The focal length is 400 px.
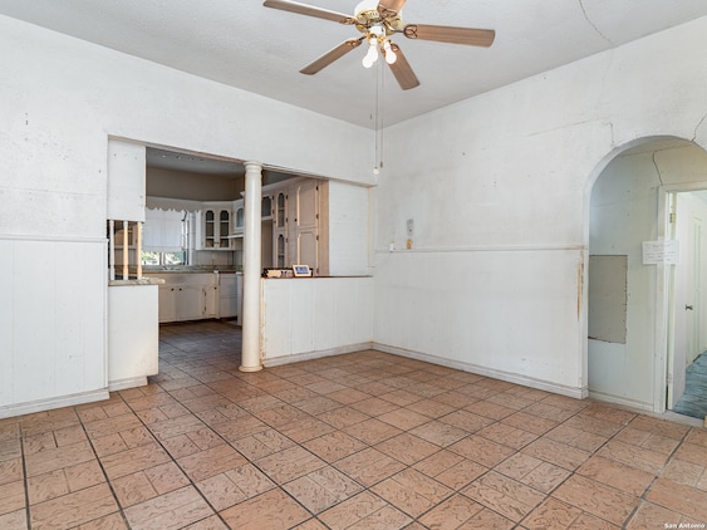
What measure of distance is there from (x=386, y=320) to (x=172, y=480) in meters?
3.66

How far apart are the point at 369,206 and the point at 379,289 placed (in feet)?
4.05

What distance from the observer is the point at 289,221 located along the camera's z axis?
6394 mm

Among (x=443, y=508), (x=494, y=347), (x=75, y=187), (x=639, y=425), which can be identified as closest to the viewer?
(x=443, y=508)

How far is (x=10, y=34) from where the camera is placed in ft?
10.7

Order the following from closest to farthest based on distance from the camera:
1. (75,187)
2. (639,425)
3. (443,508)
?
(443,508) < (639,425) < (75,187)

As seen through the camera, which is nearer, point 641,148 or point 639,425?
point 639,425

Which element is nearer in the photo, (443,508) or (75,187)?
(443,508)

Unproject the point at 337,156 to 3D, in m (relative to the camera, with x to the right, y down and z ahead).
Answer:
(-0.21, -1.45, 5.36)

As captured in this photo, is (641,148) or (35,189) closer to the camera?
(35,189)

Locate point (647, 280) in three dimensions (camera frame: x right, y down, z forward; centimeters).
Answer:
(309, 16, 409)

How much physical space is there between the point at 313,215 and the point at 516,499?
4461 millimetres

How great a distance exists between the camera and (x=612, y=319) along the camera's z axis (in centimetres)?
438

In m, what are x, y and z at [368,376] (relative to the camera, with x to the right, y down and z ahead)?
(0.17, 1.22, 4.40)

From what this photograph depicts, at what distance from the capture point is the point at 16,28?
10.8 ft

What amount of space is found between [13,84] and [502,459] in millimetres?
4569

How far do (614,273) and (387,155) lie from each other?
3189 mm

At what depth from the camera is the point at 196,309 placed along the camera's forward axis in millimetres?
8261

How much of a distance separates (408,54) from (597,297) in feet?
10.9

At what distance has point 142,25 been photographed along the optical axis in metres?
3.30

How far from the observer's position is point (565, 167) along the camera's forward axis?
12.2 feet

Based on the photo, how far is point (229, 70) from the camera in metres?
4.03

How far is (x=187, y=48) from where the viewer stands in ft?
11.9
